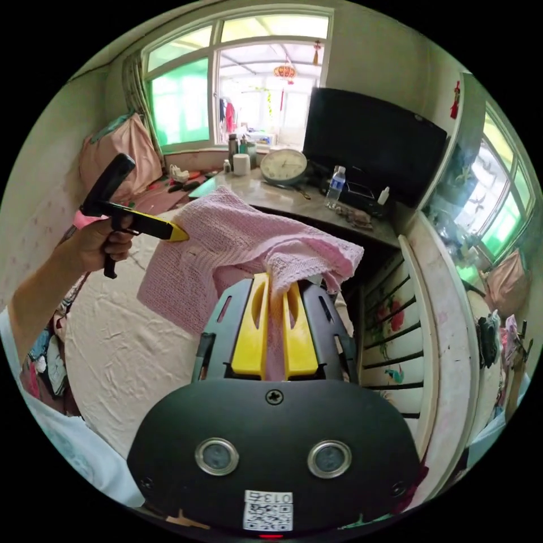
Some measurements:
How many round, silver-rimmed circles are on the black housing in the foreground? Two.
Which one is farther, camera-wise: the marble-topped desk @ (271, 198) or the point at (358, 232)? the marble-topped desk @ (271, 198)
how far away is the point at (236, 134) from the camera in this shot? about 84 cm
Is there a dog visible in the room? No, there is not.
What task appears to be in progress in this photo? A pink cloth is being handled with grippers, possibly to fold or spread it.
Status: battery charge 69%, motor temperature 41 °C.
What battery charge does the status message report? 69%.
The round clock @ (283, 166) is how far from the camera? about 84 cm
